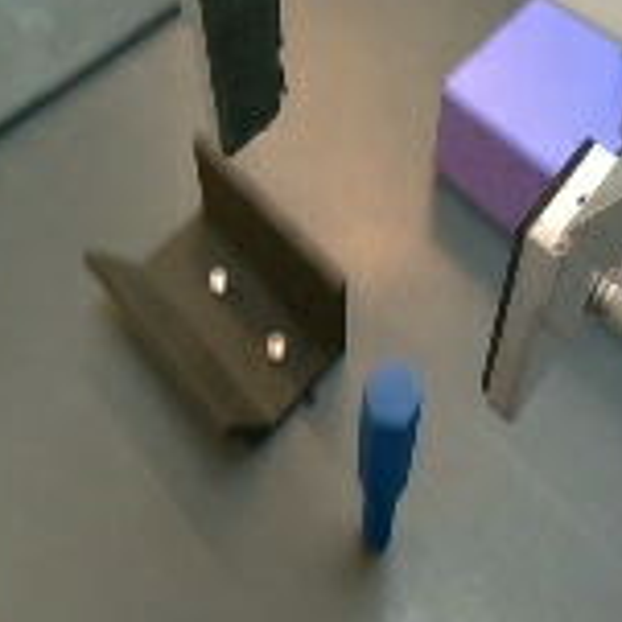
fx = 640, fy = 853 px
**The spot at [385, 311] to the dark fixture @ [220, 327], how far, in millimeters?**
Around 96 mm

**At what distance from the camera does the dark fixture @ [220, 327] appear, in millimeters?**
Around 371 mm

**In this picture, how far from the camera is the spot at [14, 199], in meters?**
Around 0.432 m

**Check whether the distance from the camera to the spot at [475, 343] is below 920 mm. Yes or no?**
Yes

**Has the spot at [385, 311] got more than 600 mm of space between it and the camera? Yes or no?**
No

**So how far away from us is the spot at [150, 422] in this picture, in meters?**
Around 0.350 m

